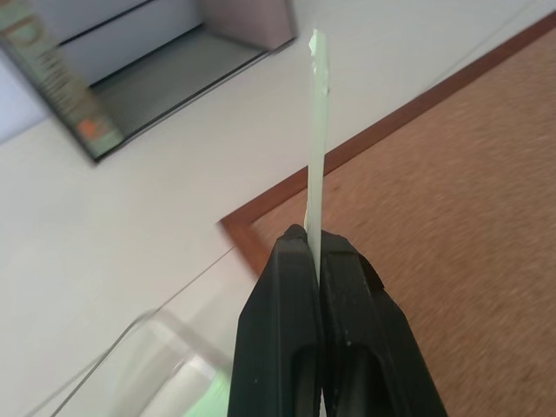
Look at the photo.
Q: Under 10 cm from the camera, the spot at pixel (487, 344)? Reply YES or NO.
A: NO
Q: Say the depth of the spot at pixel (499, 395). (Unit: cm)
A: roughly 14.9 cm
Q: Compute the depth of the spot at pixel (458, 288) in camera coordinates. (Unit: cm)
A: roughly 18.4 cm
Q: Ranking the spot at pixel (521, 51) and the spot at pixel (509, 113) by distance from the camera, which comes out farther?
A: the spot at pixel (521, 51)
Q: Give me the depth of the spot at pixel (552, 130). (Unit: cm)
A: roughly 23.9 cm
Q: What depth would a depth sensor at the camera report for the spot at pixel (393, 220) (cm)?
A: roughly 22.2 cm
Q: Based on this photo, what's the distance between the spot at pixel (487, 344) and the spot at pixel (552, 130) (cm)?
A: roughly 17.1 cm
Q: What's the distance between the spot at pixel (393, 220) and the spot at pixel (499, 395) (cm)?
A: roughly 10.8 cm
